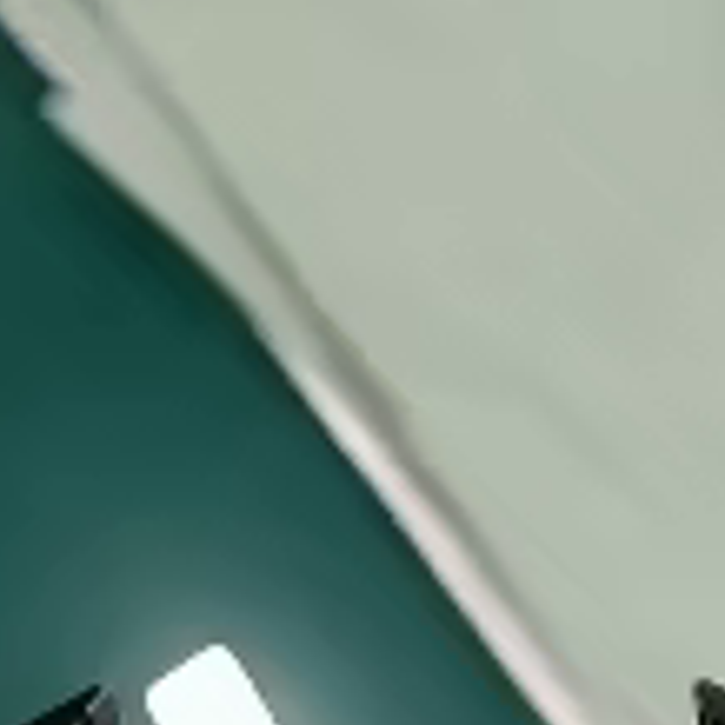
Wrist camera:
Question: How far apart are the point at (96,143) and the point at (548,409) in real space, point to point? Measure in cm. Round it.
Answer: 13

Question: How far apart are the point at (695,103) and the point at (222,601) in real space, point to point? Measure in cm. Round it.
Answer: 18

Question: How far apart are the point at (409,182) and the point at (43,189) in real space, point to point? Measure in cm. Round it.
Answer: 9

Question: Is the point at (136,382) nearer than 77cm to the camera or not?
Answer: Yes.

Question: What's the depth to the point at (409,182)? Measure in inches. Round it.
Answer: 16

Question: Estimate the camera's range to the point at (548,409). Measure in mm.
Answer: 385

